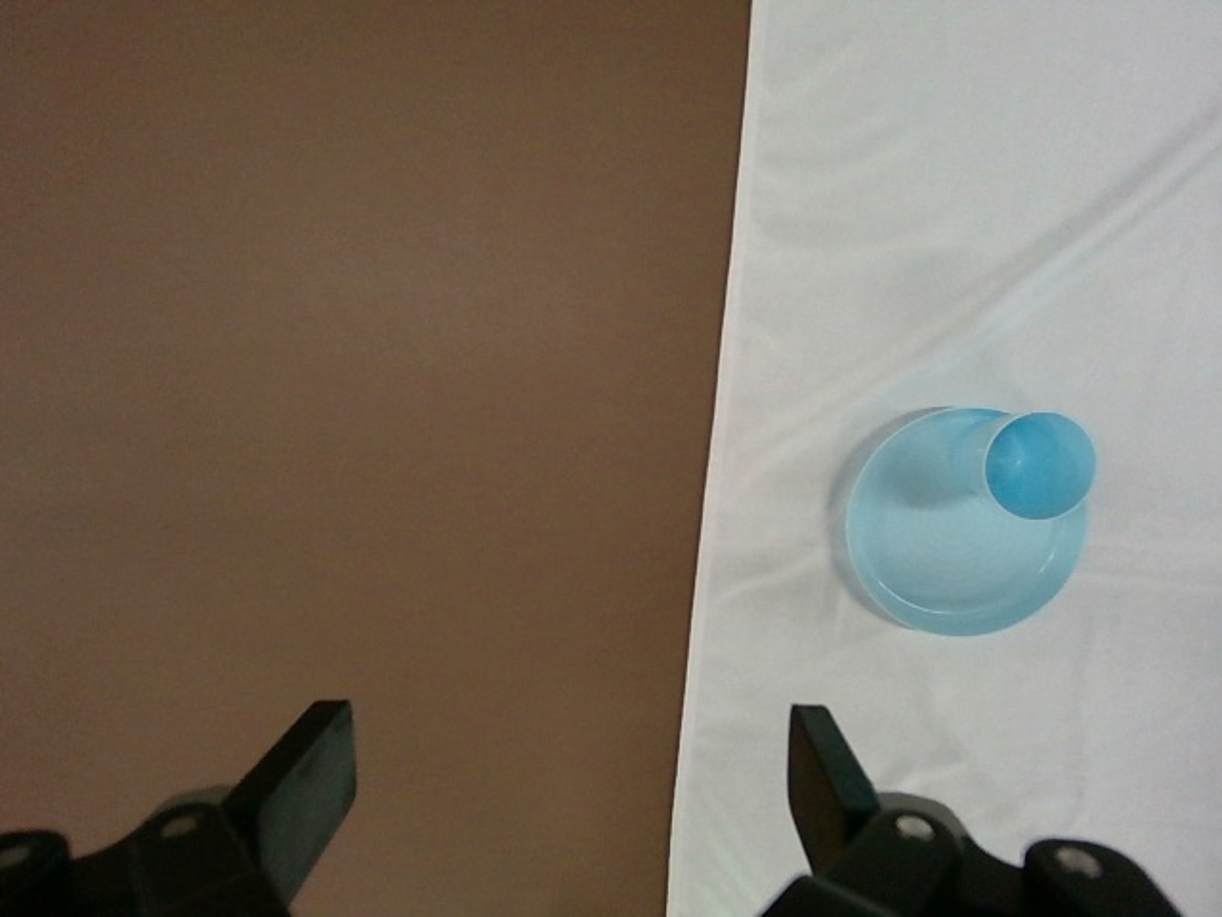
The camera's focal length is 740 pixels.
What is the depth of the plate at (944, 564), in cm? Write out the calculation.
Physical size ≈ 18.3 cm
Opposite edges: (881, 445), (1032, 614)
Size in pixels = sqrt((1032 - 881)^2 + (614 - 445)^2) = 227 px
Distance = focal length * physical size / size in pixels = 740 * 18.3 / 227 = 59.7 cm
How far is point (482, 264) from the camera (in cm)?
59.0
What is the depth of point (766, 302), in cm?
57.8
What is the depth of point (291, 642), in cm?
64.3
